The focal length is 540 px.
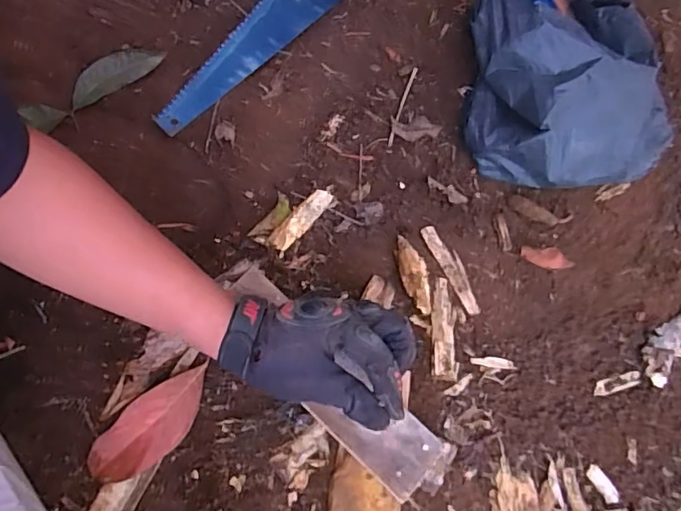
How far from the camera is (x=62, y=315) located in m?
0.505

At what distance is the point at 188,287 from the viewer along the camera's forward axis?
42.9cm

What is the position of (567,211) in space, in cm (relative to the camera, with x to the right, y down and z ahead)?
(25.9, -5.2, 63.9)

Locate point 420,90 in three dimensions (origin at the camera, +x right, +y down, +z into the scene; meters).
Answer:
(0.099, -0.206, 0.668)

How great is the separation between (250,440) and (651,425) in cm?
41.0

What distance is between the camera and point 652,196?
2.216 ft

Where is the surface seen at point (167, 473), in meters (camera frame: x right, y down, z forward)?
(-0.156, 0.195, 0.489)

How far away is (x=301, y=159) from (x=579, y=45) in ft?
1.031

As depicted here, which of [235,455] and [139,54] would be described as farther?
[139,54]

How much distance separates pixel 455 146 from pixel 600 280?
218 mm

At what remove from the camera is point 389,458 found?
0.483m

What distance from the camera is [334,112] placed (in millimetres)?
634

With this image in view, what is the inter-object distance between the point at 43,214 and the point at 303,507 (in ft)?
1.092

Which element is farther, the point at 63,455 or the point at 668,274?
the point at 668,274

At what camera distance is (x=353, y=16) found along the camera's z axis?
26.63 inches

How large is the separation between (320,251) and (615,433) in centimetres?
35.0

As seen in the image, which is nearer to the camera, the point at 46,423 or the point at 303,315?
the point at 303,315

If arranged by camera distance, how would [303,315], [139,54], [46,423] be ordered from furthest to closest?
1. [139,54]
2. [46,423]
3. [303,315]

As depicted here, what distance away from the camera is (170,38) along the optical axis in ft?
1.978

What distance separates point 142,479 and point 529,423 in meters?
0.375

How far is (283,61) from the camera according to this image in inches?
25.07

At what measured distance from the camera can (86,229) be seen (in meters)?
0.387

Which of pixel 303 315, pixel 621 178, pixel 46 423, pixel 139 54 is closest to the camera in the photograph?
pixel 303 315
